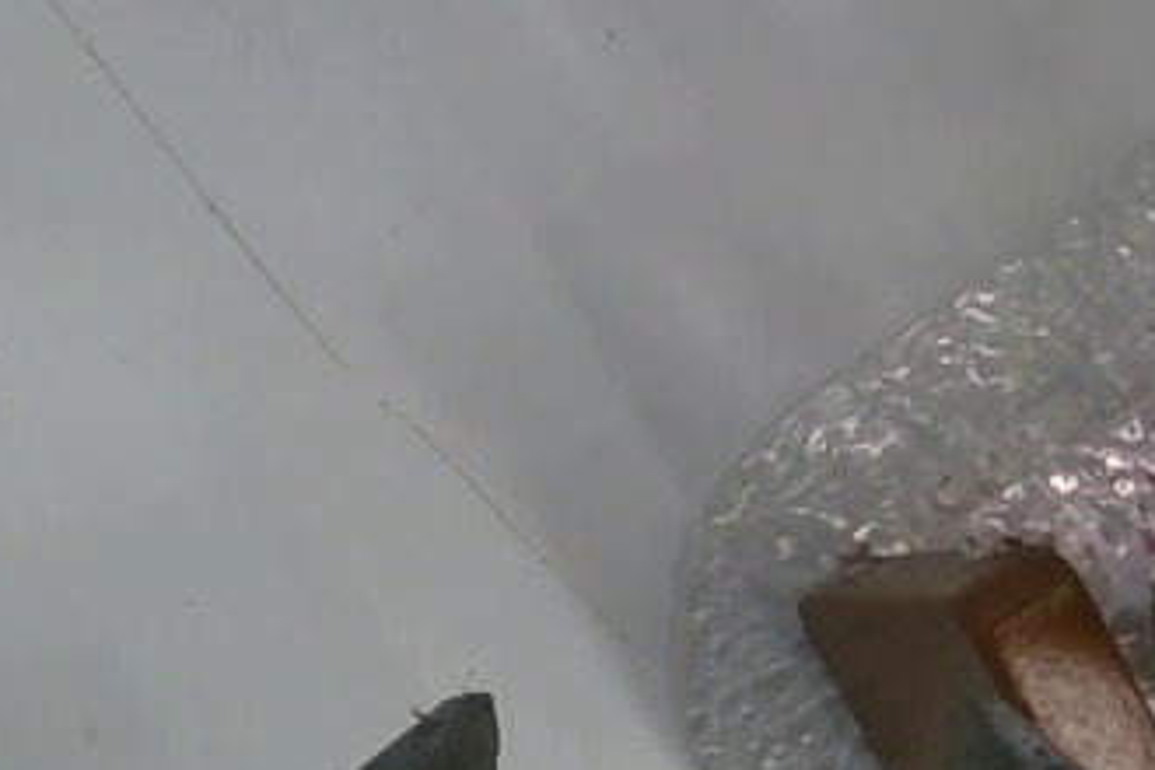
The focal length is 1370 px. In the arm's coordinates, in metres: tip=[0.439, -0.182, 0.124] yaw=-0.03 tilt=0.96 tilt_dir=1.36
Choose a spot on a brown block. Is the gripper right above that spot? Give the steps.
Brown block: at (918, 635)
Where the gripper would land: (563, 671)
Error right in the image: about 0.046 m
Error up in the image: about 0.006 m
Image right, in the arm's axes = (cos(yaw), sin(yaw)) = (cos(-0.03), sin(-0.03)) = (1.000, -0.030)
Image up, in the arm's axes = (-sin(yaw), cos(yaw)) = (0.030, 1.000)
Move = error right * image right + error up * image up = 0.046 * (1.000, -0.030) + 0.006 * (0.030, 1.000) = (0.046, 0.005) m
New position = tip + move = (0.439, -0.182) + (0.046, 0.005) = (0.485, -0.177) m
Length of the move = sqrt(0.046^2 + 0.005^2) = 0.046 m
Lined up (within 0.02 m)? 0.046 >= 0.02, so no
